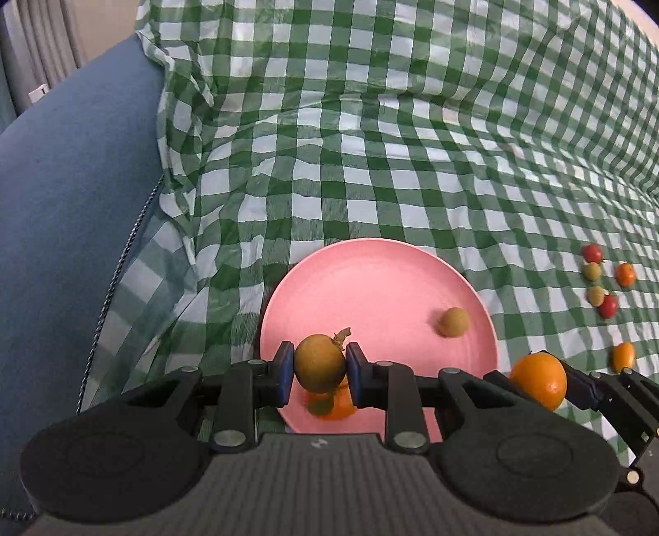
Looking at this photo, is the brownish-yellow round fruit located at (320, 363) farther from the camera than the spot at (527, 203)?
No.
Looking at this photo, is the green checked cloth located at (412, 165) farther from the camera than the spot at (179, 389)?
Yes.
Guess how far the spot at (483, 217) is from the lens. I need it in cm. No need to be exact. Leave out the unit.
34
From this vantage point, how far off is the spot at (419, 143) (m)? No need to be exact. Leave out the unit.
0.41
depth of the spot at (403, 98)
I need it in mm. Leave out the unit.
418
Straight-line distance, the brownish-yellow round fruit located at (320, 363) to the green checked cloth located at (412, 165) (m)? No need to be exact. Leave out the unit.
0.33
